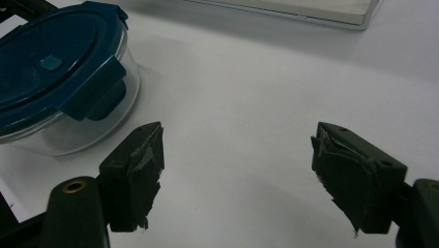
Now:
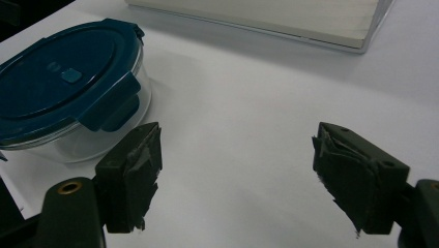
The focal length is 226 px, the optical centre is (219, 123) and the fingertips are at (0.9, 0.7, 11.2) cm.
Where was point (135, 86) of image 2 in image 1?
[119, 71]
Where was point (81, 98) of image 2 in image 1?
[63, 86]
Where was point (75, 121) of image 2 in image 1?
[57, 111]
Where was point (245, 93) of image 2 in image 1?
[239, 77]
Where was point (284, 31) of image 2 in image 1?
[279, 9]
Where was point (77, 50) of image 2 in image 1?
[56, 35]
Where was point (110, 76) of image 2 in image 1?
[92, 62]
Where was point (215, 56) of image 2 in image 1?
[206, 39]
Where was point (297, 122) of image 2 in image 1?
[294, 106]
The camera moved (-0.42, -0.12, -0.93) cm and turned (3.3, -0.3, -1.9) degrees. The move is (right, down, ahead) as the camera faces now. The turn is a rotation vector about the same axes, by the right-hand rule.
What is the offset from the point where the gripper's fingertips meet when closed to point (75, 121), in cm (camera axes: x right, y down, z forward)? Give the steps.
Same point in image 1: (57, 111)
Lens distortion: small
Corrected for the turn = (57, 111) rotated by (-3.3, 0.3, 1.9) degrees = (59, 119)
Disparity in x = 59 − 75 = -16 px
Pixels from centre = 59 − 219 = -160 px
Depth = (focal length × move right − pixels from centre × move ahead) ÷ disparity = (226 × (-0.42) − (-160) × (-0.93)) ÷ (-16) = (-94.92 − 148.8) ÷ (-16) = -243.72 ÷ (-16) = 15.2 cm
Right of the camera = (x − centre x) × depth ÷ focal length = (75 − 219) × 15.2 ÷ 226 = -9.7 cm
Down from the camera = (y − centre y) × depth ÷ focal length = (121 − 123) × 15.2 ÷ 226 = -0.1 cm
Offset = (right, down, depth) − fingertips = (-9.7, -0.1, 15.2) − (0.9, 0.7, 11.2) = (-10.6, -0.8, 4.0) cm
Between the fingers? no
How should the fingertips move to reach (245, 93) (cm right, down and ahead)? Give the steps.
Same point in image 1: (239, 77)
Lens distortion: small
Corrected for the turn = (239, 77) rotated by (-3.3, 0.3, 1.9) degrees = (241, 91)
Disparity in x = 241 − 245 = -4 px, too small to triangulate
Estimated depth ≈ 22.4 cm
Right of the camera = (x − centre x) × depth ÷ focal length = (245 − 219) × 22.4 ÷ 226 = 2.6 cm
Down from the camera = (y − centre y) × depth ÷ focal length = (93 − 123) × 22.4 ÷ 226 = -3.0 cm
Offset = (right, down, depth) − fingertips = (2.6, -3.0, 22.4) − (0.9, 0.7, 11.2) = (1.7, -3.7, 11.2) cm
Between the fingers? no
